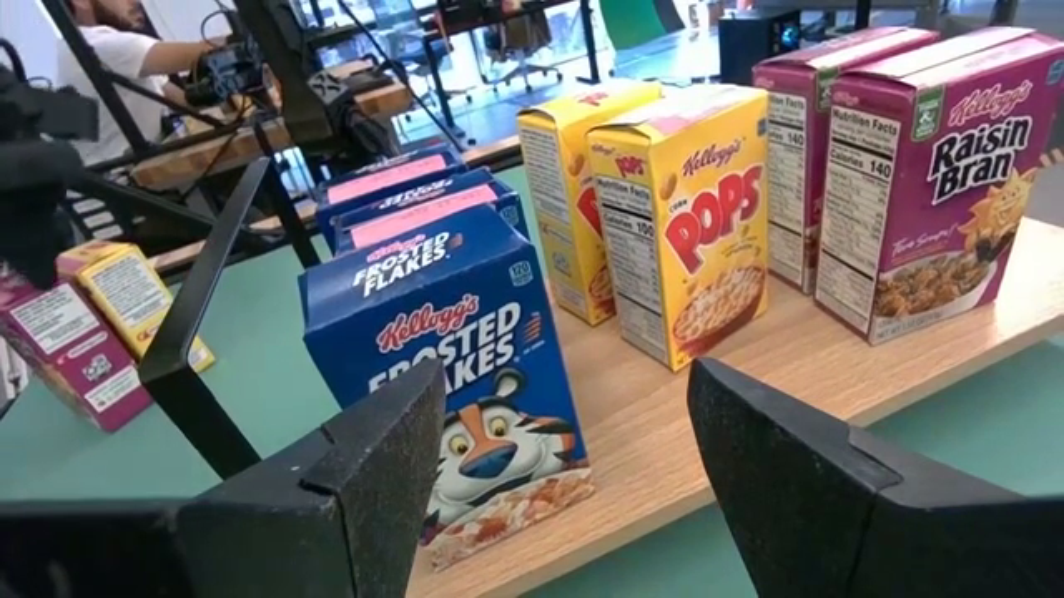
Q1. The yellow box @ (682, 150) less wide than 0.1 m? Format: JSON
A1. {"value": true}

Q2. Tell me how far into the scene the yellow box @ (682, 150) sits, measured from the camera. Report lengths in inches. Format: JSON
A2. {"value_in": 8.4}

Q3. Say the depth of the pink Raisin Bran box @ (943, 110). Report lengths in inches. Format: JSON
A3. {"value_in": 7.8}

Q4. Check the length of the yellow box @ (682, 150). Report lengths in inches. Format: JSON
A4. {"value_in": 4.8}

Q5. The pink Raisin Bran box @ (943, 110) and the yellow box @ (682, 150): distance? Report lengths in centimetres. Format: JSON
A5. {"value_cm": 9.6}

